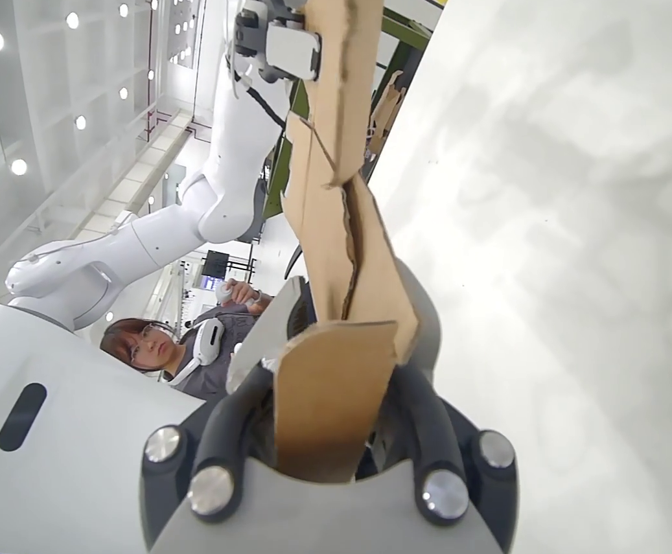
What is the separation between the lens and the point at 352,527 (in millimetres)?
53

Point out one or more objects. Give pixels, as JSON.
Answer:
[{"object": "carton", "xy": [337, 103]}]

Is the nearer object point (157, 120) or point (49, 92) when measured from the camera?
point (49, 92)

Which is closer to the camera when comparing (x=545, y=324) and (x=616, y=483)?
(x=616, y=483)

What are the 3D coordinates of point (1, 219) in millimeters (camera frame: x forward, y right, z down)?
(3836, -4540, -783)

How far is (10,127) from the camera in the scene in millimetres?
3656

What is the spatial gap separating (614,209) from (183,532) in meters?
0.304

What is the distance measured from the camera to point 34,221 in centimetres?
436.0

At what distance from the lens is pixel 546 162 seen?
279mm

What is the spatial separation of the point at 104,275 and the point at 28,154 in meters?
5.582

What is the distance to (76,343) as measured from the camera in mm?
377

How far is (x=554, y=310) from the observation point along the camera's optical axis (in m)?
0.252

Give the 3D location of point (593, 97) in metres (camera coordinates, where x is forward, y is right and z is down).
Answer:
(0.240, 0.218, -0.153)

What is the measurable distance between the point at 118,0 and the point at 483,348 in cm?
753.1

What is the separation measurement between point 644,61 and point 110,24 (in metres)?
7.308

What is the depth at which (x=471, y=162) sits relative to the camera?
380 millimetres

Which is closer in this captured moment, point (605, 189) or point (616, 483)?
point (616, 483)

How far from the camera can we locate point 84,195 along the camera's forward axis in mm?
5234
